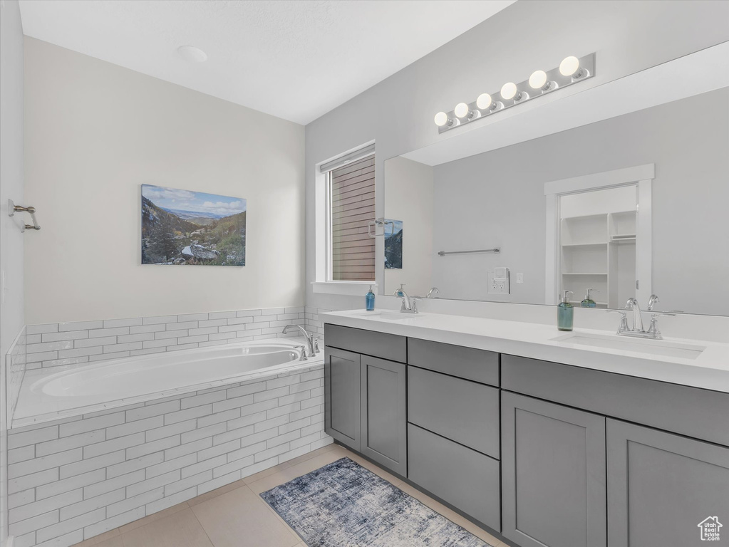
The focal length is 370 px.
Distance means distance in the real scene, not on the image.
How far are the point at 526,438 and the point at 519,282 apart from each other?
2.89ft

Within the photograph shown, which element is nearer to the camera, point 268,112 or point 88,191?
point 88,191

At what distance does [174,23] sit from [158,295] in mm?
1835

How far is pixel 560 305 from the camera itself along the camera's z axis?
1.78m

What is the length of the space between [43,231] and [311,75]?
210cm

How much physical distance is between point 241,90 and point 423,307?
227cm

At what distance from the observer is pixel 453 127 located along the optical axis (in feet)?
7.72

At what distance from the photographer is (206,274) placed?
3.10 metres

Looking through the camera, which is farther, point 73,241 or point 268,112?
point 268,112

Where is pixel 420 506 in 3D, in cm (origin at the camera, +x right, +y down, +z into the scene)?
(29, 120, 192)

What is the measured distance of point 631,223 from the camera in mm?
1674

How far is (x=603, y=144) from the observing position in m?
1.79

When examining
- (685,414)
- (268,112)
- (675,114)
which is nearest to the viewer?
(685,414)

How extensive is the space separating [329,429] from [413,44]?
2.65 meters

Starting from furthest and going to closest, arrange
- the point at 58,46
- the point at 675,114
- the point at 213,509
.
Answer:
the point at 58,46 → the point at 213,509 → the point at 675,114

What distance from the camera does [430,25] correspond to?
2.26m

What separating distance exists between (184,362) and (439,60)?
283cm

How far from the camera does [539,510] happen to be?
147 cm

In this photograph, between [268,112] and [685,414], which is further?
[268,112]

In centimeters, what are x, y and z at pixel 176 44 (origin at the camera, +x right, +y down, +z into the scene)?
(-123, -150, 244)

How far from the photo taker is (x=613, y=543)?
1267mm

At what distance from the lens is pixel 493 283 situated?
7.24ft

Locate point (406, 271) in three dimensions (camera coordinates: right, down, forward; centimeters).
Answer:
(31, -2, 272)
